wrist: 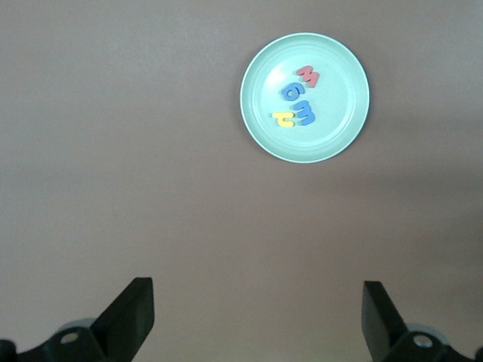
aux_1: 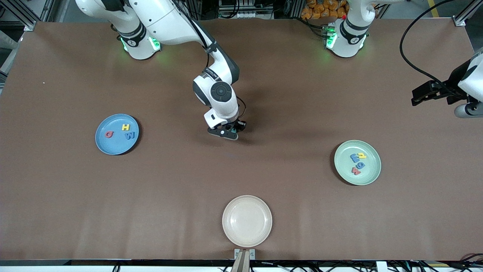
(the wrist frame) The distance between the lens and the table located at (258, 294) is 0.654m.
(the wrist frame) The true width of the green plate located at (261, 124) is 0.201m.
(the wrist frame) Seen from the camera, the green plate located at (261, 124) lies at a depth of 0.580m.
